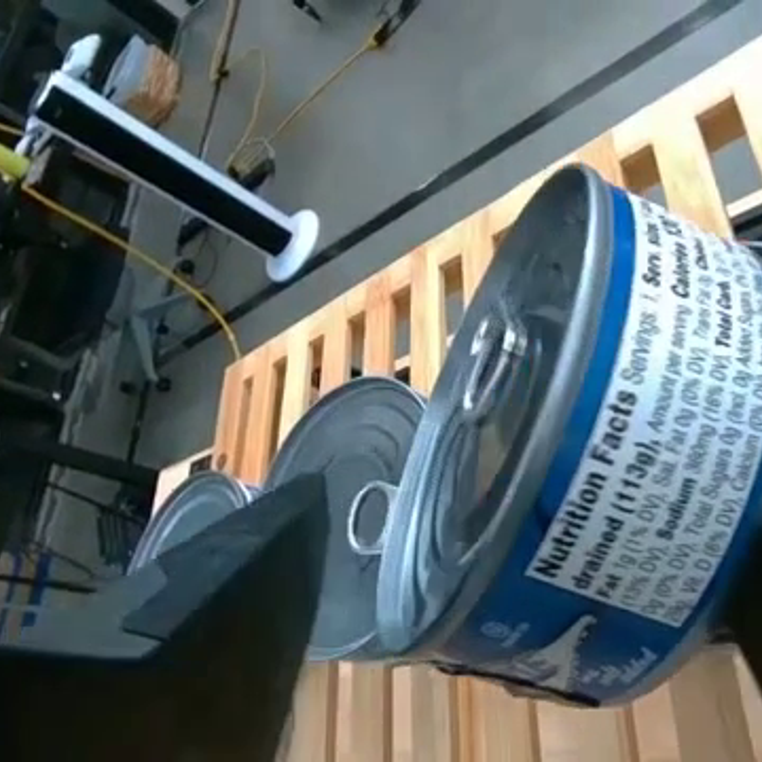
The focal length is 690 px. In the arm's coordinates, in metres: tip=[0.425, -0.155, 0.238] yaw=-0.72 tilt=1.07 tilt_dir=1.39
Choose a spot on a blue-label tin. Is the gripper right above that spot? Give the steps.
Blue-label tin: at (657, 458)
Going straight down, the gripper lands at: (525, 498)
Offset right in the image: about 0.029 m
Offset up in the image: about -0.005 m (as if seen from straight overhead; perspective puts the point's pixel above the landing spot)
Image right, in the arm's axes = (cos(yaw), sin(yaw)) = (cos(-0.72), sin(-0.72)) = (0.752, -0.659)
Image up, in the arm's axes = (-sin(yaw), cos(yaw)) = (0.659, 0.752)
Move = offset right * image right + offset up * image up = 0.029 * (0.752, -0.659) + (-0.005) * (0.659, 0.752) = (0.019, -0.023) m
Target = tip + move = (0.425, -0.155) + (0.019, -0.023) = (0.444, -0.178) m
Length of the move = sqrt(0.019^2 + (-0.023)^2) = 0.030 m
Lined up (within 0.02 m)? 0.030 >= 0.02, so no
